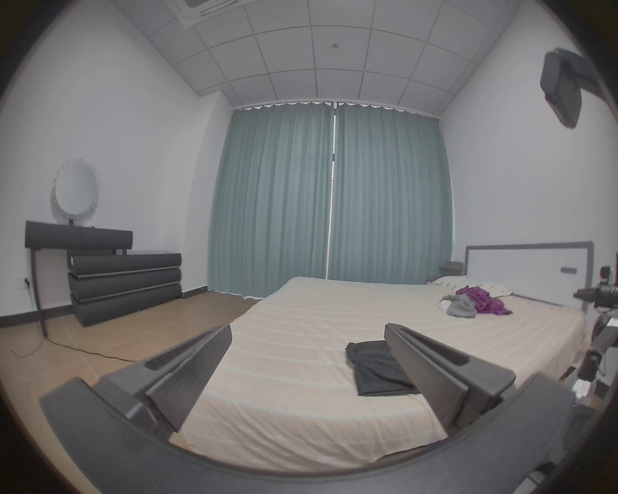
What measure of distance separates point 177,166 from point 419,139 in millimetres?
3338

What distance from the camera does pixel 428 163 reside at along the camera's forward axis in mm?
1839

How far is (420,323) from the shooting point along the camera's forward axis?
0.617 metres

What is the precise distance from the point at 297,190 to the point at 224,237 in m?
1.154

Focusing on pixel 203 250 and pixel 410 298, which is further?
pixel 203 250

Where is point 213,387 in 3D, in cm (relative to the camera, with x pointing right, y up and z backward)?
(-19.4, -28.6, -24.8)

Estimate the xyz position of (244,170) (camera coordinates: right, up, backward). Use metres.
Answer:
(-0.876, 1.057, -2.097)

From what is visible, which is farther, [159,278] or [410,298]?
[159,278]

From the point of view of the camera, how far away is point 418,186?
185.7cm

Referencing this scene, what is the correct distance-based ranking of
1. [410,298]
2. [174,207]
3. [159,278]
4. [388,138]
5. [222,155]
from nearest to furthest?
[410,298]
[159,278]
[174,207]
[388,138]
[222,155]

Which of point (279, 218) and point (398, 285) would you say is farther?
point (279, 218)

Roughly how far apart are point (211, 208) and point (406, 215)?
2589 millimetres

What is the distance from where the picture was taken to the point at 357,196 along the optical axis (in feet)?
6.357

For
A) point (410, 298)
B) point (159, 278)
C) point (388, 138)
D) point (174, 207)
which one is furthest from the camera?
point (388, 138)

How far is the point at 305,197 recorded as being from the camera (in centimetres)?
200.1

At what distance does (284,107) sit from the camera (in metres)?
2.064

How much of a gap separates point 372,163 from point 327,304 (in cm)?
187.4

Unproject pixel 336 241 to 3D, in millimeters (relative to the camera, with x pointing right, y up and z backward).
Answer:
(335, 70, -1958)

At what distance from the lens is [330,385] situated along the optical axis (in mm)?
300

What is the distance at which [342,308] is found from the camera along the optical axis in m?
0.813

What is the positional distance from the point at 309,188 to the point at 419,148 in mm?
1693

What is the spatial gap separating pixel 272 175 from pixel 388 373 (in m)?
2.235

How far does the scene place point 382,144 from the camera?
1.914m
